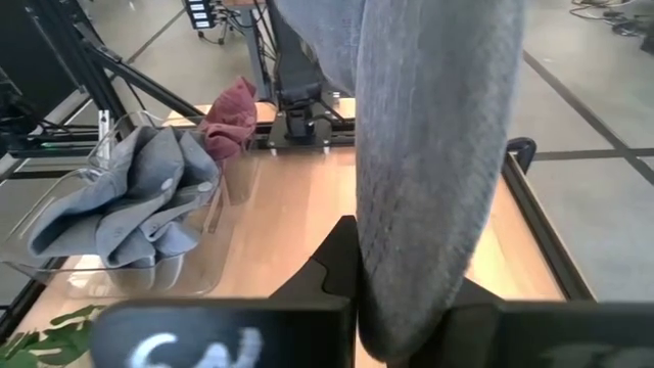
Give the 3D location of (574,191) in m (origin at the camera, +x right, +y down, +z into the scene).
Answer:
(1.279, 0.045, 1.693)

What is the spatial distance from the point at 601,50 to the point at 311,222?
356.9 centimetres

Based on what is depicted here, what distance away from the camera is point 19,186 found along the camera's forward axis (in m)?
0.699

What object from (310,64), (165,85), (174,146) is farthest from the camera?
(165,85)

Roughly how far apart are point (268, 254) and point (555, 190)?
1.763 meters

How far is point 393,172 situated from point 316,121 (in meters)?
0.619

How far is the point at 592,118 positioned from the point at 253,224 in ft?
8.249

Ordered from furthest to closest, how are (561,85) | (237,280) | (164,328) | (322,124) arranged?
(561,85) > (322,124) > (237,280) > (164,328)

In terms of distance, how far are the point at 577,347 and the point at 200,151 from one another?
42.5 cm

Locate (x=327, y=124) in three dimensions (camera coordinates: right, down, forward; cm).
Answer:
(0.2, -12.1, 68.4)

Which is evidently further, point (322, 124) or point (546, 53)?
point (546, 53)

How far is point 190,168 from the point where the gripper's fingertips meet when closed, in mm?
354

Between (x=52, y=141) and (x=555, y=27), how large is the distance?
4177 millimetres

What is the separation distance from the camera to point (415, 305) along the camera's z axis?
0.061 meters

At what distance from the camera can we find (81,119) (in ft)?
2.320

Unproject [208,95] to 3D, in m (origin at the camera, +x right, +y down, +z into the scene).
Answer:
(-0.941, -0.699, 2.649)

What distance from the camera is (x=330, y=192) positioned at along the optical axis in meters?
0.577

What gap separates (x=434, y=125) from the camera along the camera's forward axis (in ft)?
0.184

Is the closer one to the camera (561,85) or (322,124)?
(322,124)

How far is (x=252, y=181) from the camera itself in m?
0.615

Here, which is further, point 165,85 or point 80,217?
point 165,85

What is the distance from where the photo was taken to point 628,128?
2.046 m

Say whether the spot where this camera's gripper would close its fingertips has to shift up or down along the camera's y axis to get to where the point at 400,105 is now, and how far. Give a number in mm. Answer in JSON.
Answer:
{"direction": "up", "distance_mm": 33}

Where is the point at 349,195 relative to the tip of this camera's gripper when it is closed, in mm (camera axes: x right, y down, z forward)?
(29, 3, 461)

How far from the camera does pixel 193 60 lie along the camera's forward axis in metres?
3.185

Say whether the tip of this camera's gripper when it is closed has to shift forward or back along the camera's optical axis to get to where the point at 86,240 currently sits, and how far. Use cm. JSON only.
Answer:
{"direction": "forward", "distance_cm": 22.8}

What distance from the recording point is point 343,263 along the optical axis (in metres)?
0.073
